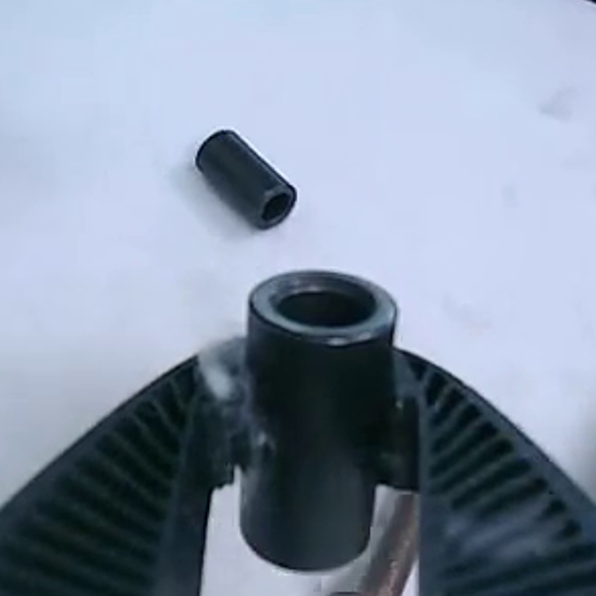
Q1. In the real world, how long is the held sleeve located at <320, 397>, in inches?
A1. 1.6 inches

Q2. The held sleeve located at <320, 397> is how far from the camera, in inches?
A2. 4.6 inches

Q3. How wide do my fingers need to spread to hold the held sleeve located at <320, 397>, in inches?
A3. 0.7 inches

